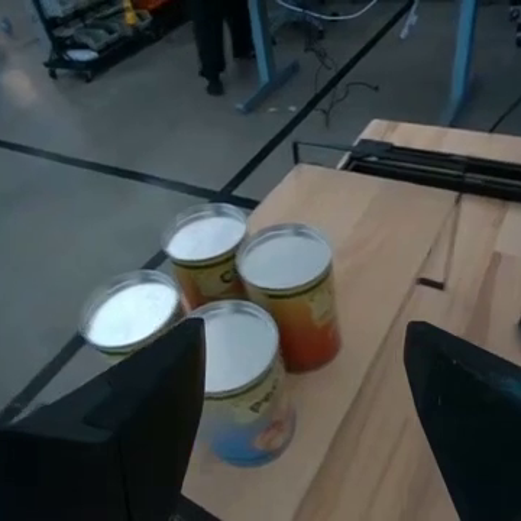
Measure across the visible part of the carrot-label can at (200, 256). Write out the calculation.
Real size ≈ 4.8 cm
Edges: (170, 256), (235, 256)
Size in the image = 235 − 170 = 65 px
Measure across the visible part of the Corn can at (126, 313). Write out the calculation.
Real size ≈ 6.8 cm
Edges: (85, 340), (174, 284)
Size in the image = √((174 − 85)² + (340 − 284)²) = 105 px
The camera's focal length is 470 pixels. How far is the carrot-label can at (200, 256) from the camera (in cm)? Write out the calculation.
Depth = focal length × real size ÷ size in the image = 470 × 4.8 ÷ 65 = 34.7 cm
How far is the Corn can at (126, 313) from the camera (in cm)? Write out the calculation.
Depth = focal length × real size ÷ size in the image = 470 × 6.8 ÷ 105 = 30.4 cm
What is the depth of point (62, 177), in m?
2.662
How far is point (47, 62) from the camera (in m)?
3.749
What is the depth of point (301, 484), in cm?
30.9
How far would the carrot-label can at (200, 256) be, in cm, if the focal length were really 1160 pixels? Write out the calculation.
Depth = focal length × real size ÷ size in the image = 1160 × 4.8 ÷ 65 = 85.7 cm
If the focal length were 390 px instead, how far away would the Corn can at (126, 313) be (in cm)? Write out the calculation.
Depth = focal length × real size ÷ size in the image = 390 × 6.8 ÷ 105 = 25.3 cm
